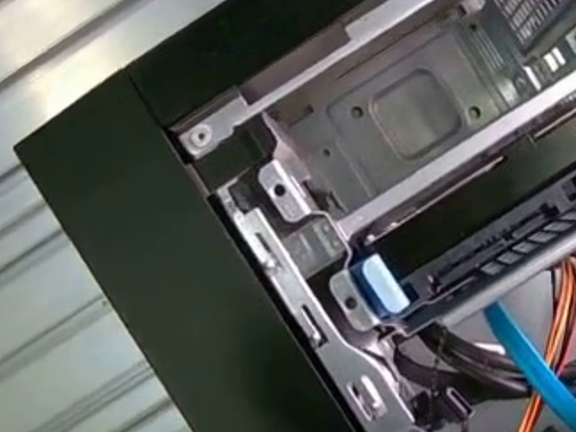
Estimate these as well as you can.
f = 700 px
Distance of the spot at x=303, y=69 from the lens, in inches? Maybe 7.2 in.
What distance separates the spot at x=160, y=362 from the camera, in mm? It's about 182 mm away.
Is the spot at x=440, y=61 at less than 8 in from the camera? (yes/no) No
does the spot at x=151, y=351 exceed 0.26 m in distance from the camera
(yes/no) No
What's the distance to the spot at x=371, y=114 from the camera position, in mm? Approximately 344 mm.
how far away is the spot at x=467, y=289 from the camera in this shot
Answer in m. About 0.200 m.
